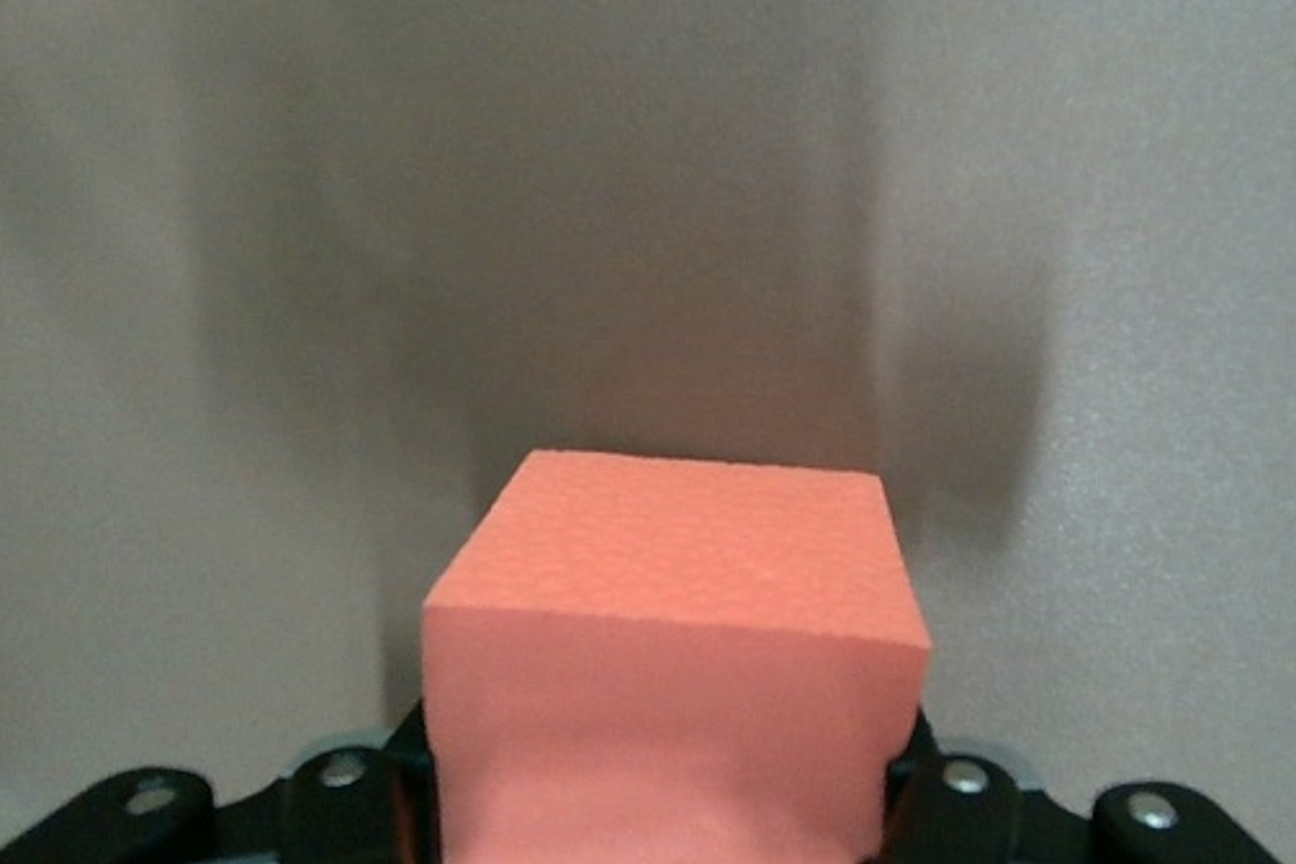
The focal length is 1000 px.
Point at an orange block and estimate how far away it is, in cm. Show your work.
Location: (675, 651)
Edges: (428, 699), (916, 699)
Span in the image = 916 - 428 = 488 px
Real span ~ 5.7 cm
Depth = focal length * real span / span in the image = 1000 * 5.7 / 488 = 11.7 cm
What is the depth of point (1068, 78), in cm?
15.1
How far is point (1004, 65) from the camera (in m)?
0.152
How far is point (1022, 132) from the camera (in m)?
0.154
